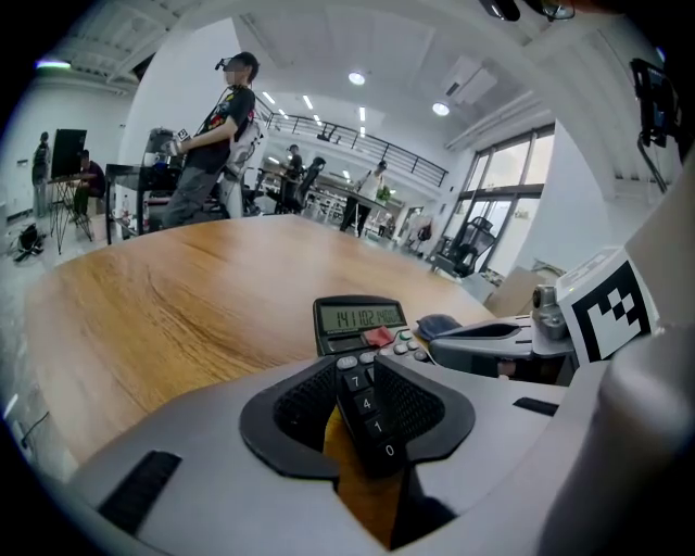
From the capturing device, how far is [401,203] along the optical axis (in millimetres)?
5948

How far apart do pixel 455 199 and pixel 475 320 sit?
6017 millimetres

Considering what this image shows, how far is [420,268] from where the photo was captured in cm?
77.4

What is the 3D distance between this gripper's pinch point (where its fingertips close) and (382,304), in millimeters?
67

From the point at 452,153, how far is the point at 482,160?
1.298m

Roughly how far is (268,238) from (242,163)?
3.369 ft

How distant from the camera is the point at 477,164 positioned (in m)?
4.073

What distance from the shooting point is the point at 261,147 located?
11.648ft

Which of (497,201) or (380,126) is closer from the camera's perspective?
(497,201)

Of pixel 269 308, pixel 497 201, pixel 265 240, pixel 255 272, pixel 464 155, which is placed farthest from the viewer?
pixel 464 155

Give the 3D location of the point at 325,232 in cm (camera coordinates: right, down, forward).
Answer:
(-11.7, -19.1, 70.1)

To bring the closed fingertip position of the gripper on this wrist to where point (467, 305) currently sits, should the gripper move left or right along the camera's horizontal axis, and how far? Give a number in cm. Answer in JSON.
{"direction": "right", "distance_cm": 40.1}

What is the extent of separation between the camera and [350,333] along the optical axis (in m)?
0.138

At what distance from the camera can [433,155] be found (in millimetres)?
4873

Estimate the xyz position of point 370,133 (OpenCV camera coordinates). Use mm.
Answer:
(677, -5176, 4804)

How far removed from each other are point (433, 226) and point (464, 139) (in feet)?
10.655

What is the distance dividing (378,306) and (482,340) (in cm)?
10.3

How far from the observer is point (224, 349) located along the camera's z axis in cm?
10.8

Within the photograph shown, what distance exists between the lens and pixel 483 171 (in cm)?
372.7

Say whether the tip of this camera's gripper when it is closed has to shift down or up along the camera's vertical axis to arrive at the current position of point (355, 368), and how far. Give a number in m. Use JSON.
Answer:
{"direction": "down", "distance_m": 0.021}

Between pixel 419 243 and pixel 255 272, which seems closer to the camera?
pixel 255 272

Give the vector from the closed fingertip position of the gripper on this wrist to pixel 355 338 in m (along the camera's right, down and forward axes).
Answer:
(-0.005, 0.000, 0.027)

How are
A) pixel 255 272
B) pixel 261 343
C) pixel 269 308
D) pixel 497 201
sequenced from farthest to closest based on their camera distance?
pixel 497 201 → pixel 255 272 → pixel 269 308 → pixel 261 343

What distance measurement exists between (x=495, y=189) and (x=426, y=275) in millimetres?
4799

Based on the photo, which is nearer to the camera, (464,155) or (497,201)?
(497,201)

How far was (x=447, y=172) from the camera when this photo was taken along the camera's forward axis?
5.021 metres

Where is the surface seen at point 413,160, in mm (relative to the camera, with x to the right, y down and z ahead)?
(2215, -4226, 5045)
